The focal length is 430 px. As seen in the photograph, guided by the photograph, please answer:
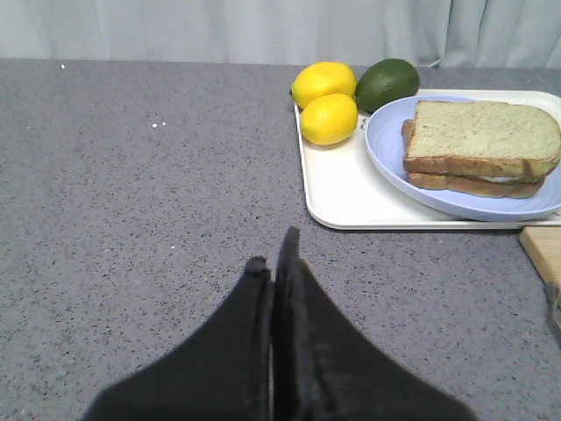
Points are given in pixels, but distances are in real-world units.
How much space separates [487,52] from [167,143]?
0.525 metres

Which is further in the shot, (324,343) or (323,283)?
(323,283)

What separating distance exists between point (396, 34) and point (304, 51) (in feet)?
0.474

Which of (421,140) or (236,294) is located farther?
(421,140)

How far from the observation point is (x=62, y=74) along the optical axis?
25.09 inches

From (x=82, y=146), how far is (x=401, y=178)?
0.366 m

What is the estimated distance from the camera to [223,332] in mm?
80

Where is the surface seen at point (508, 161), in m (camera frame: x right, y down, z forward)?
(0.214, -0.027, 0.407)

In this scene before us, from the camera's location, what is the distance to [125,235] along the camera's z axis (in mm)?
403

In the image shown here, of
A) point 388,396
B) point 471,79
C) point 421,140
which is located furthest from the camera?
point 471,79

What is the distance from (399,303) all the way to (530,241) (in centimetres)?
14.7

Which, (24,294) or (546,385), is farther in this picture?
(24,294)

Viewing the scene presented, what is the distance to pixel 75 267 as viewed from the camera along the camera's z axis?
0.373m

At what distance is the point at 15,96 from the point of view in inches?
23.13

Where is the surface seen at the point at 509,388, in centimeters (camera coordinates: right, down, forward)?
(16.1, 13.9, 30.5)

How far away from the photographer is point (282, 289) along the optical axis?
110mm

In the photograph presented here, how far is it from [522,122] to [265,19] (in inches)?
15.23

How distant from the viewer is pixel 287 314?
98 millimetres

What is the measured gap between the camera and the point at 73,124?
0.540 metres

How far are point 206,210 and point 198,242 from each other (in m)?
0.043

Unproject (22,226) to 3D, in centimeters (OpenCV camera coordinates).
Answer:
(-24.3, 3.3, 40.7)

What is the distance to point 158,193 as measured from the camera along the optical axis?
45.0 centimetres

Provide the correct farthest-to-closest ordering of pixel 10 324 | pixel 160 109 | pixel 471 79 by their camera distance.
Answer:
1. pixel 471 79
2. pixel 160 109
3. pixel 10 324
